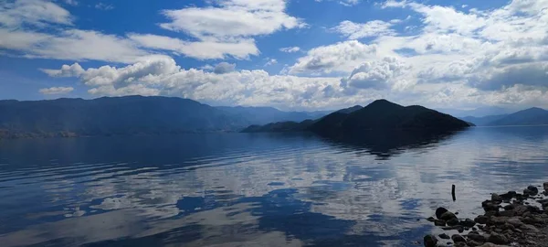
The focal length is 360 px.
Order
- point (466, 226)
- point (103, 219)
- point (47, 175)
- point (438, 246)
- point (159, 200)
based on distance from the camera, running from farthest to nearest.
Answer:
point (47, 175) → point (159, 200) → point (103, 219) → point (466, 226) → point (438, 246)

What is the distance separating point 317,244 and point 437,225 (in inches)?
486

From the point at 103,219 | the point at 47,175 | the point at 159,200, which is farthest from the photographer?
the point at 47,175

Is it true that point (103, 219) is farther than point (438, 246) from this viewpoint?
Yes

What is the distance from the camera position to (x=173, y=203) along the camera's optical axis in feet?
149

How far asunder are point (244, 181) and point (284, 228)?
29125mm

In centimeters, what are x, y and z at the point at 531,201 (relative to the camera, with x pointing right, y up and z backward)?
(2999, -911, -4216)

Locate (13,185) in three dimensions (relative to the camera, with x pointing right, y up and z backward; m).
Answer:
(-47.49, -11.23, -65.81)

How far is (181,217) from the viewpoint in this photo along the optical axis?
3859 cm

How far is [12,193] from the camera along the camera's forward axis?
5706 cm

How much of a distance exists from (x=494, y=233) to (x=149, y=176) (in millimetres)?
61351

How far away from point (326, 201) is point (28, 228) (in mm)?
32333

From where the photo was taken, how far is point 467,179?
5981cm

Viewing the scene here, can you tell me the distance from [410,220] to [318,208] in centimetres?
1041

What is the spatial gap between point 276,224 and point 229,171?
4317 centimetres

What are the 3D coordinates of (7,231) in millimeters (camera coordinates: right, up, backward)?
(-25902, -10529, -35156)

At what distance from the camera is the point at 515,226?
30953 millimetres

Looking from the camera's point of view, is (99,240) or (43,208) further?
(43,208)

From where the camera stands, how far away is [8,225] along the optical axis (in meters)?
37.5

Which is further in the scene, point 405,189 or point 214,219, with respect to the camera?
point 405,189

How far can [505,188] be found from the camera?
167ft

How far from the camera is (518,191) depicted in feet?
160

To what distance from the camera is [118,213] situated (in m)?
41.1
